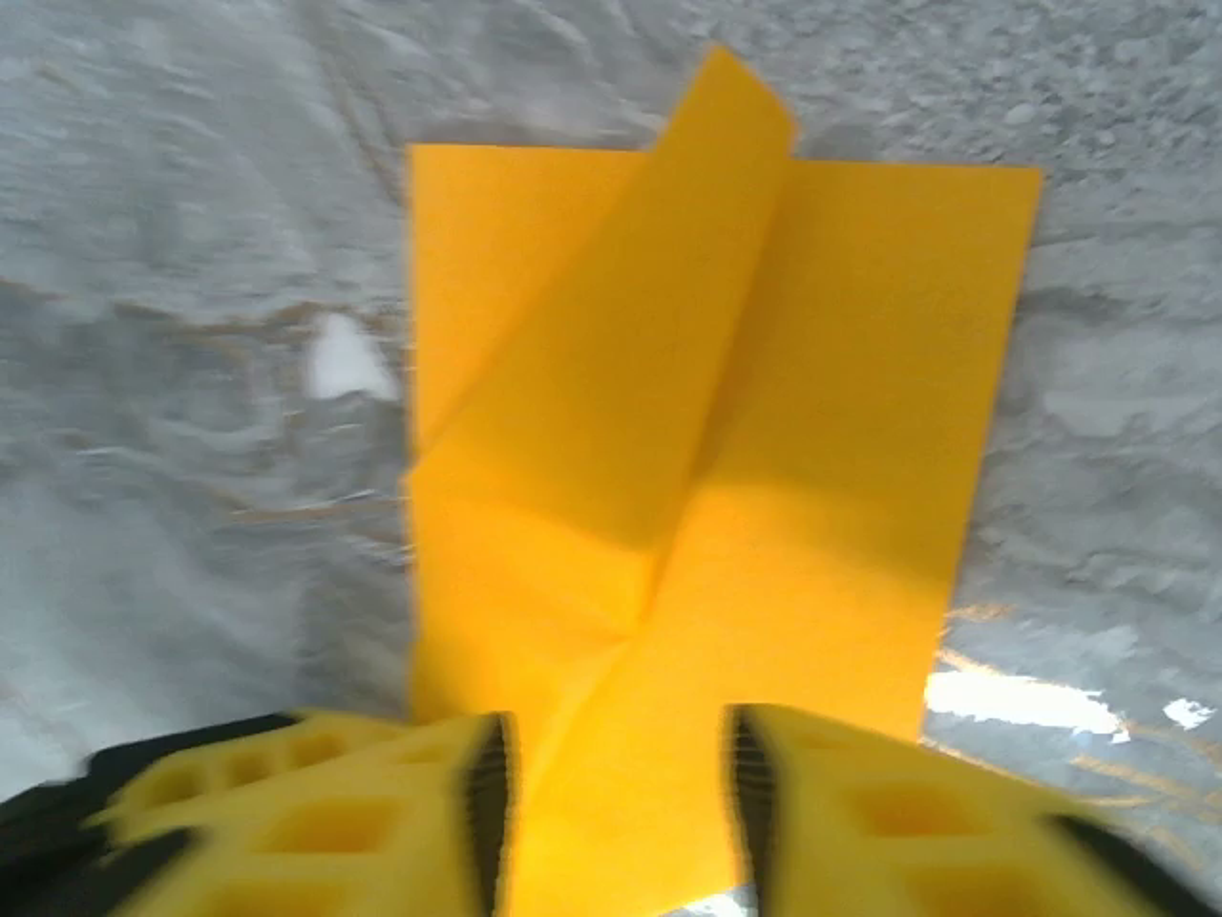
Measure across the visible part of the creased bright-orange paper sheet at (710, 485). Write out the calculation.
Real size ~ 10.0 cm
Edges: (409, 480), (970, 490)
Size in the image = sqrt((970 - 409)**2 + (490 - 480)**2) = 561 px
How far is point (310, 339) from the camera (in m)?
0.150
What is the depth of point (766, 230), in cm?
11.1
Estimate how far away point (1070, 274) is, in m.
0.098
